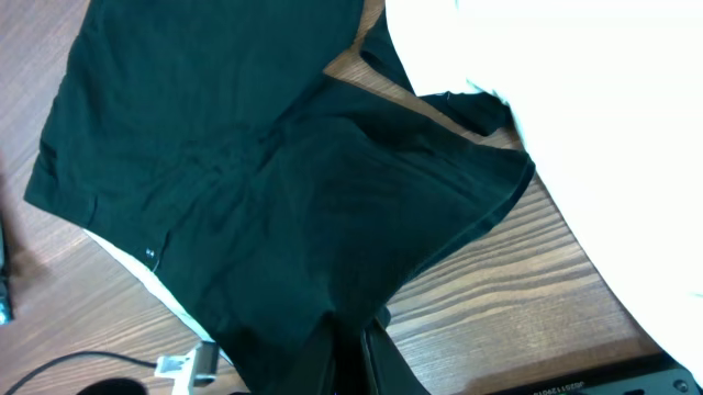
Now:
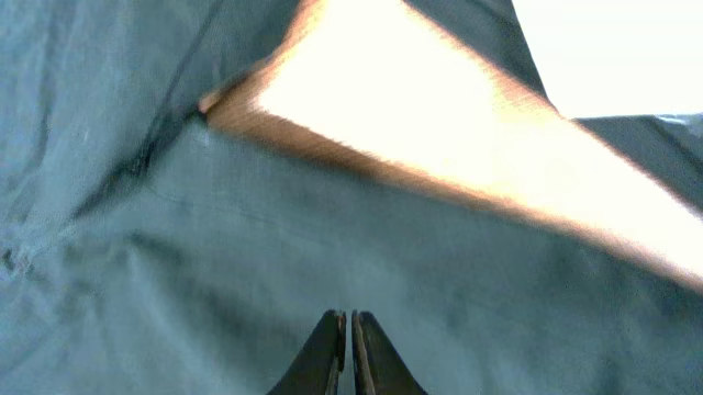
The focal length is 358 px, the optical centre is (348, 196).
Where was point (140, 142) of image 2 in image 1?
[269, 126]
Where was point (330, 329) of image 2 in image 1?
on the gripper
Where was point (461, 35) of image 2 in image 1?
[394, 80]
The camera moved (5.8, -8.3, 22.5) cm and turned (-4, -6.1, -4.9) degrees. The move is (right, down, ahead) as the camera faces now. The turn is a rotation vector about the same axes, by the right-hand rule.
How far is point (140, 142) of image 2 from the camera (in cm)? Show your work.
Same point in image 1: (269, 126)
Lens distortion: small
Without the rotation = (269, 126) rotated by (4, 6.1, 4.9) degrees = (314, 96)
Disparity in x = 314 − 140 = 174 px
Pixels from centre = 314 − 348 = -34 px
Depth = (focal length × move right − pixels from centre × move ahead) ÷ disparity = (358 × 5.8 − (-34) × 22.5) ÷ 174 = (2076.4 − (-765)) ÷ 174 = 2841.4 ÷ 174 = 16.3 cm
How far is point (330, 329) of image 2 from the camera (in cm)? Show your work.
Same point in image 1: it moves with the camera, so can't triangulate
Depth by eye ≈ 7.8 cm
